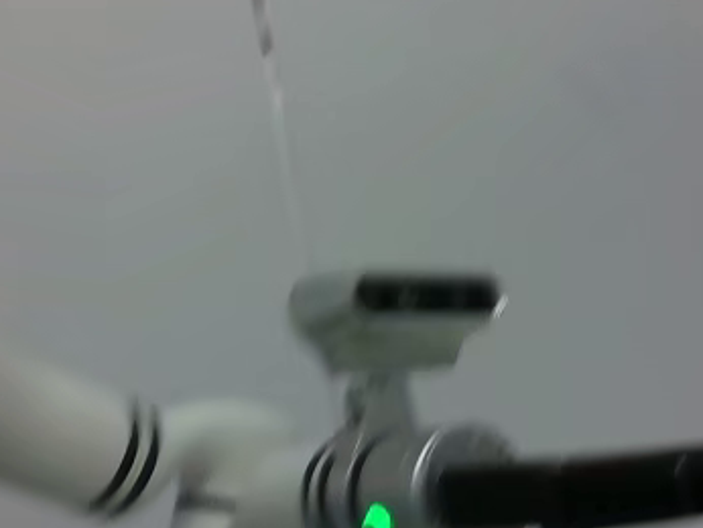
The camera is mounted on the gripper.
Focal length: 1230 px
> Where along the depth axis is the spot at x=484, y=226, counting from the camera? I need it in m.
0.896 m.
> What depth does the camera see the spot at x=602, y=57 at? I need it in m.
0.914 m.
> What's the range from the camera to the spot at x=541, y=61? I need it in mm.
909 mm.
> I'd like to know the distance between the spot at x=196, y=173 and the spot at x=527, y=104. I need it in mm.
248 mm.
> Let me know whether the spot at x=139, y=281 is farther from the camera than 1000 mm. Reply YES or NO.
NO.
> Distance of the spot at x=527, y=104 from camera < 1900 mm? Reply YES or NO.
YES.
